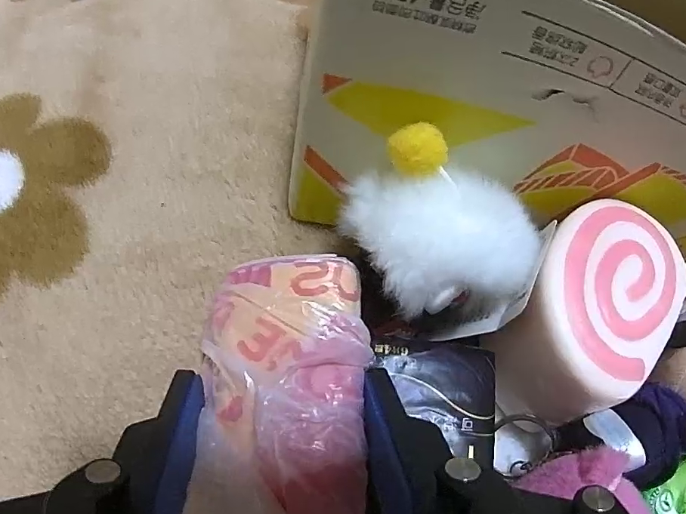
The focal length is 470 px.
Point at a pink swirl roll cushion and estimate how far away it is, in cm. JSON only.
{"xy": [596, 324], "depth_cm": 10.8}
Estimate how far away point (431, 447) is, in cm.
8.5
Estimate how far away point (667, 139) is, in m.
0.11
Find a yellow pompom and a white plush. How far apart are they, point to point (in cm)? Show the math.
Yellow pompom: pixel (415, 146), depth ~ 11.8 cm
White plush: pixel (445, 235), depth ~ 11.6 cm
Difference across the image ~ 2.5 cm
Depth difference = 11.8 - 11.6 = 0.2 cm
Total distance = sqrt(difference across the image**2 + depth difference**2) = sqrt(2.5**2 + 0.2**2) = 2.5 cm
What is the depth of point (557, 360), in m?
0.11
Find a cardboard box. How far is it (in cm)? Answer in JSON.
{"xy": [571, 68], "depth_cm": 9.6}
